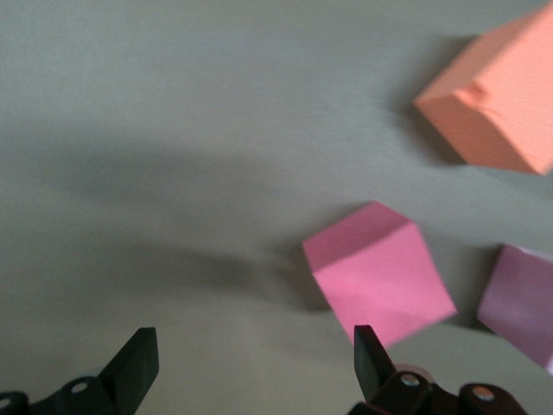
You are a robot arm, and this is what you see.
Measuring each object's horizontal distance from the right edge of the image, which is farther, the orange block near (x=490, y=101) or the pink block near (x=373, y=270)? The pink block.
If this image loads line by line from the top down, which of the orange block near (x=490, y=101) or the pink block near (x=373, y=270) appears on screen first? The orange block.
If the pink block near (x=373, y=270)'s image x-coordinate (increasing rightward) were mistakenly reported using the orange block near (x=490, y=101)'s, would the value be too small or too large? Too large.
